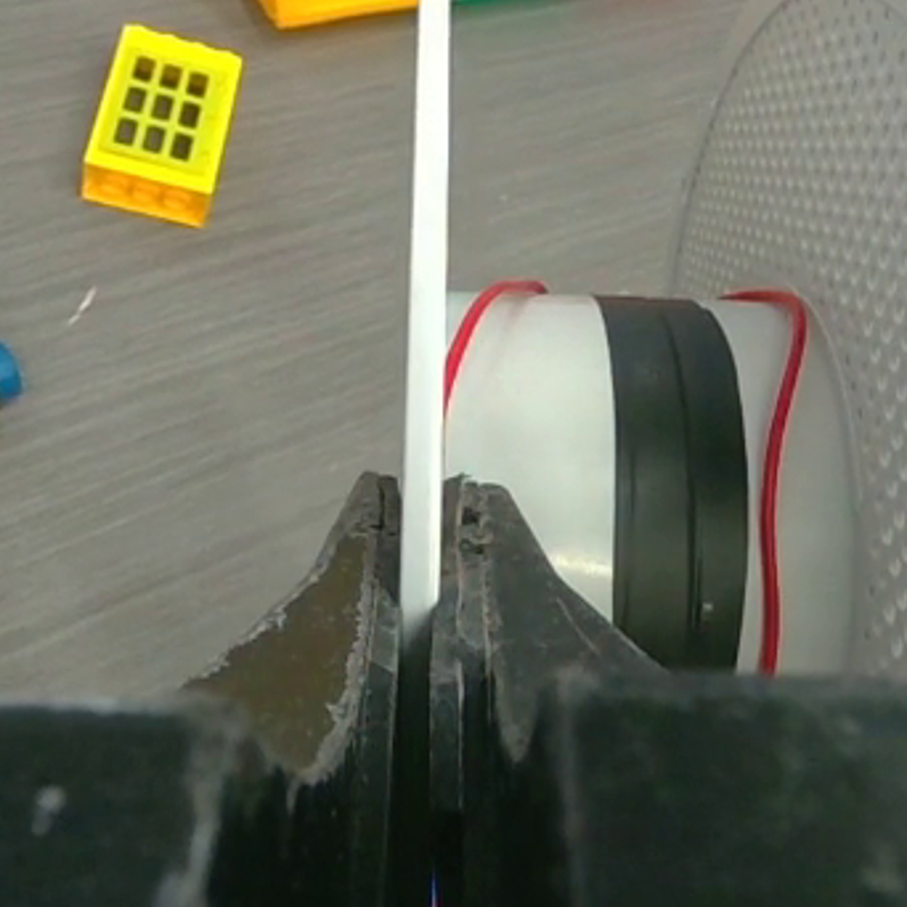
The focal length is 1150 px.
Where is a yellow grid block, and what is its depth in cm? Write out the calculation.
Position in the image: (173, 78)
Endpoints: (98, 109), (224, 140)
Size in pixels = √((224 − 98)² + (140 − 109)²) = 130 px
Physical size ≈ 6.5 cm
Depth = focal length × physical size ÷ size in pixels = 1150 × 6.5 ÷ 130 = 57.5 cm
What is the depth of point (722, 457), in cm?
16.7
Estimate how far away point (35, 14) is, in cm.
63.7
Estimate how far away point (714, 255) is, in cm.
22.5
